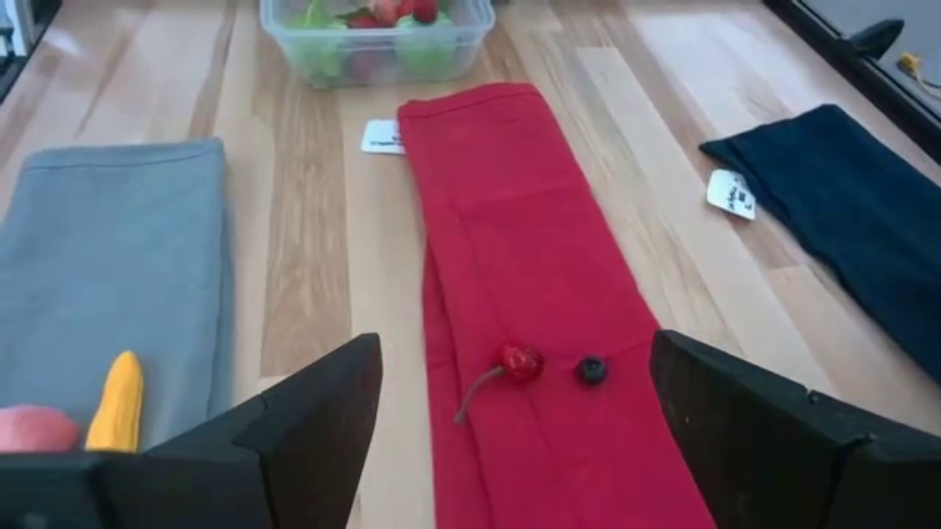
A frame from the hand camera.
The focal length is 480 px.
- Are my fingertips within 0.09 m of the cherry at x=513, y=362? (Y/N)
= N
